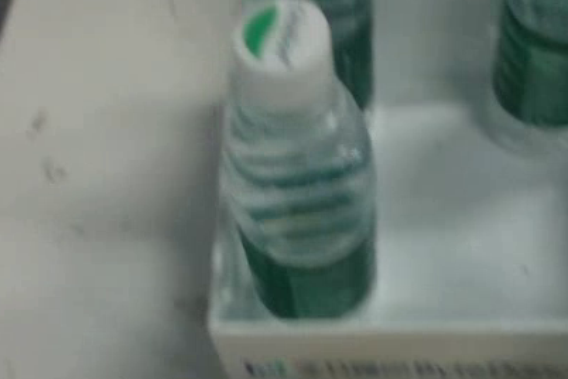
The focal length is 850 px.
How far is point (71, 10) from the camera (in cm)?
55.2
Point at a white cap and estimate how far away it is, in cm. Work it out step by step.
Pixel: (281, 40)
Edge pixels: (235, 53), (331, 53)
Apparent size = 331 - 235 = 96 px
Real size ≈ 3.1 cm
Distance = focal length · real size / apparent size = 850 · 3.1 / 96 = 27.4 cm
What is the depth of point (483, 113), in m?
0.470
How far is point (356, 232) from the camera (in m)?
0.344
